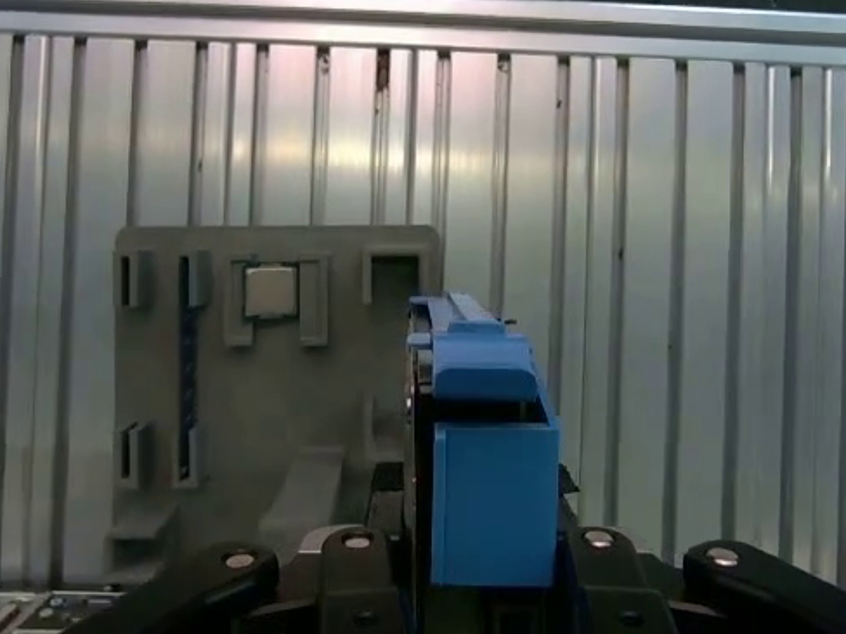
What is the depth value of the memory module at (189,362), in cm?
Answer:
It's 43.0cm away.
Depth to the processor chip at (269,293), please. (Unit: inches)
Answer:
17.0in.
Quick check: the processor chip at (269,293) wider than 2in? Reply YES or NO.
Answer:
NO
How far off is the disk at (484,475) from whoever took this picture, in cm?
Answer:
Estimated at 11.2cm.
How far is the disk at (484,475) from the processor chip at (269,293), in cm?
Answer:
Around 33.7cm, point to point.
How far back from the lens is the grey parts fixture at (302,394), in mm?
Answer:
The depth is 440mm.
